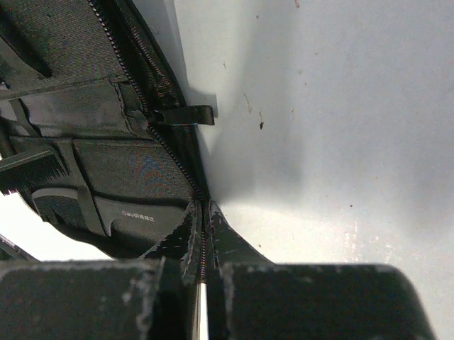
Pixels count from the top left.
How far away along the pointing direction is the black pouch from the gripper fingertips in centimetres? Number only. 5.7
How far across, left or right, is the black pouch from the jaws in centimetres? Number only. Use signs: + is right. -7.5
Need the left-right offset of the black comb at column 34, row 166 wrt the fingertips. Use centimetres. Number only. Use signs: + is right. -12.2
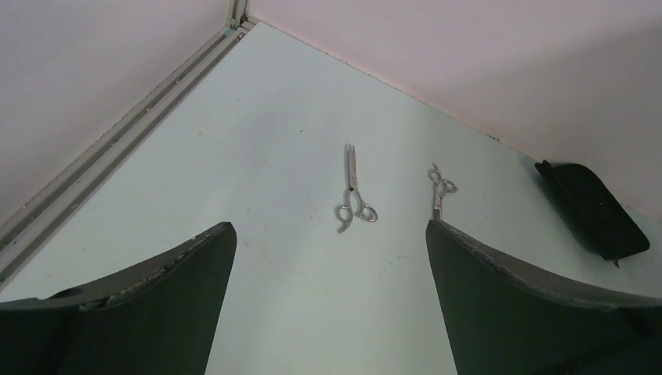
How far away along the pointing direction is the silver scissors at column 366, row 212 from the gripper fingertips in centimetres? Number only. 20.4
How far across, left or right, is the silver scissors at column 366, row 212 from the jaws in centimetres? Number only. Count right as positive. +5.0
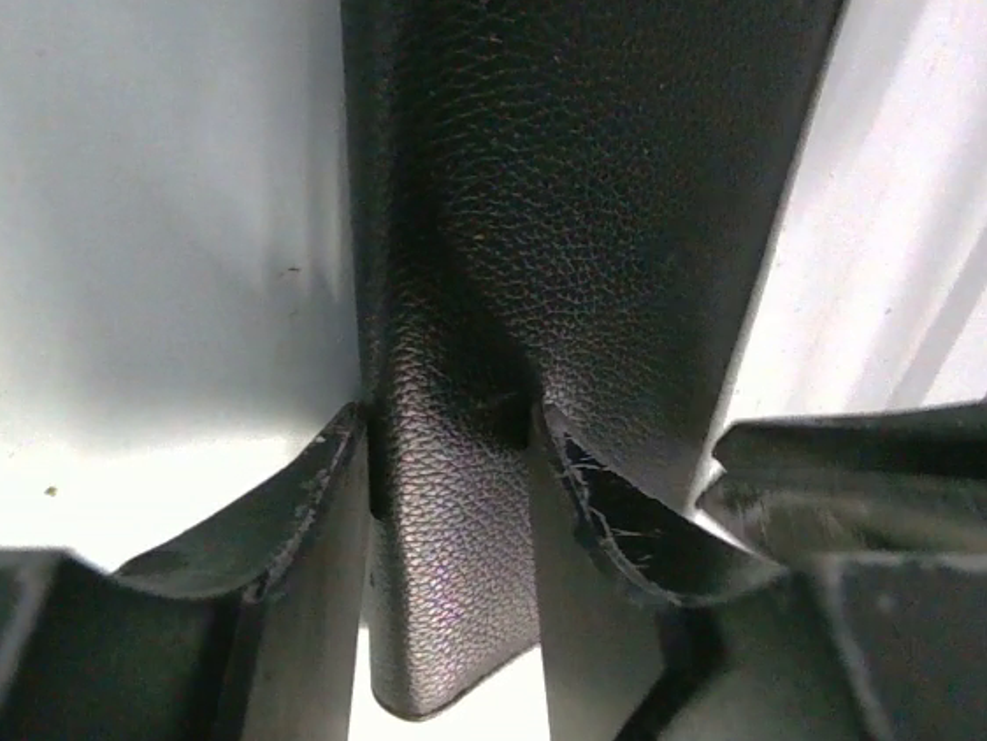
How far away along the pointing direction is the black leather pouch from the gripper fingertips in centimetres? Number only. 4.9
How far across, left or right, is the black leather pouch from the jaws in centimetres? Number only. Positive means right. +2.5
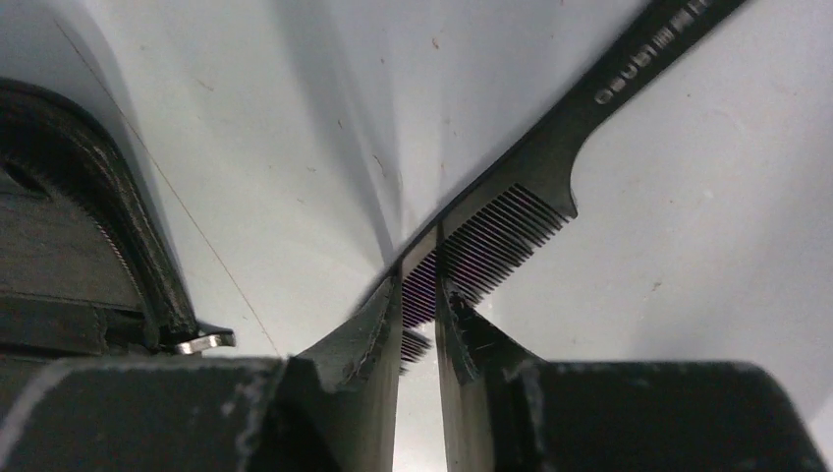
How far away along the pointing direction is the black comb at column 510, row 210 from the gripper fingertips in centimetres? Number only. 1.0
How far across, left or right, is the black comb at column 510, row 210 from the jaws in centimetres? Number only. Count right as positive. +2.9
